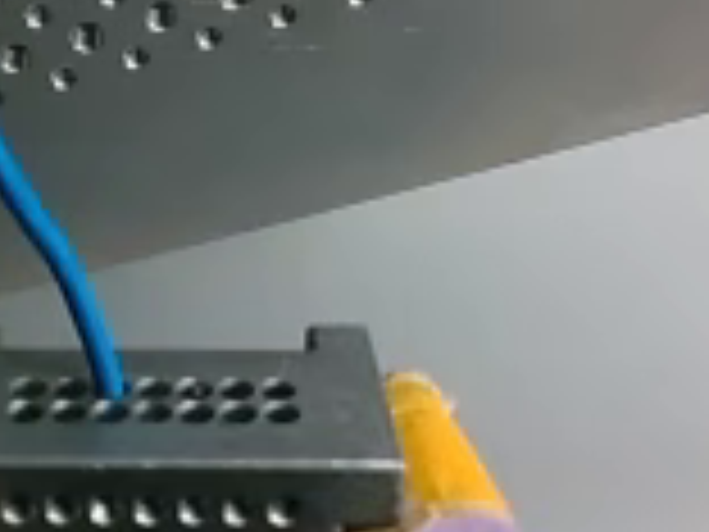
Input: Compared with pixel (x=429, y=193), is pixel (x=265, y=134) closer to the camera? (yes/no)
Output: Yes
Input: I want to know how far pixel (x=593, y=120) is from pixel (x=356, y=143). (in centimetres) Round it. Say it as you would aloud.
Output: Six centimetres
Input: For the log: distance between pixel (x=429, y=193) and pixel (x=611, y=165), in centimetres? Round it. Say it as you would aloud.
Output: Six centimetres
Input: Find out if pixel (x=611, y=165) is farther than 24 centimetres from the camera
(yes/no)
Output: Yes
Input: Tell me how far into the scene pixel (x=43, y=320) sits, measured from the camera. (in centimetres) Round it. Say it as you would aloud.
Output: Forty centimetres
